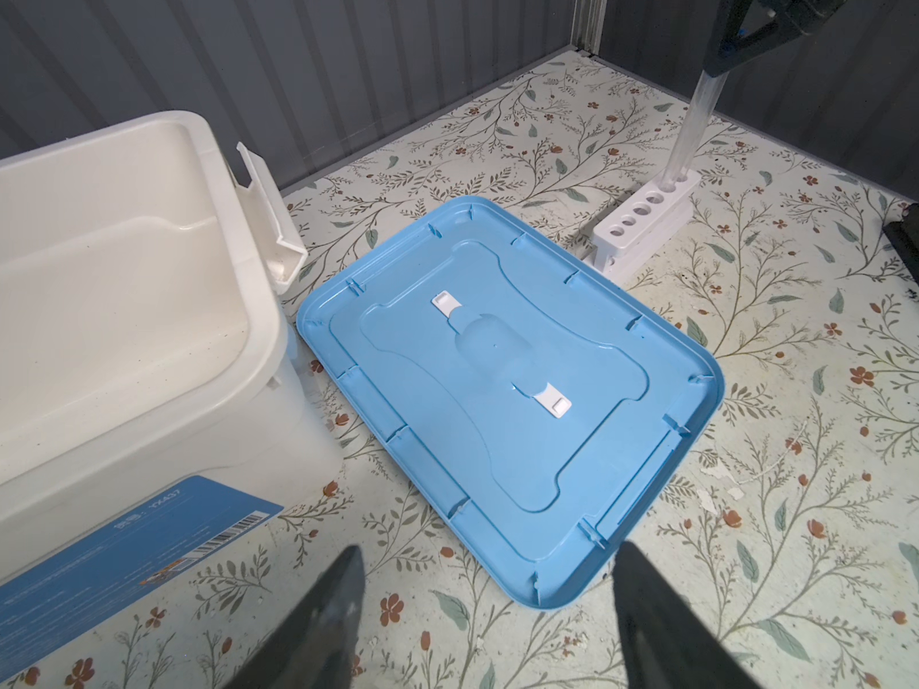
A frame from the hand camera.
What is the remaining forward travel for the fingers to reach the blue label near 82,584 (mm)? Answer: Looks like 69mm.
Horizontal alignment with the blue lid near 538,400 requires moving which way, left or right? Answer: Confirmed: right.
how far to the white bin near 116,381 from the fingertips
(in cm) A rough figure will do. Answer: 42cm away.
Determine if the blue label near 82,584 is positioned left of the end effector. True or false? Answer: true
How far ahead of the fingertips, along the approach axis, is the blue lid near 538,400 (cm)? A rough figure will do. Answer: The blue lid near 538,400: 21cm.
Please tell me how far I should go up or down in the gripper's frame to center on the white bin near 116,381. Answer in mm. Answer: Shift 95mm down.
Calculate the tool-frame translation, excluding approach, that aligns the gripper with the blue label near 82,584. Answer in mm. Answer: Shift 210mm left and 108mm down.
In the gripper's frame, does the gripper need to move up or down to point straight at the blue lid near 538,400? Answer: Go down.
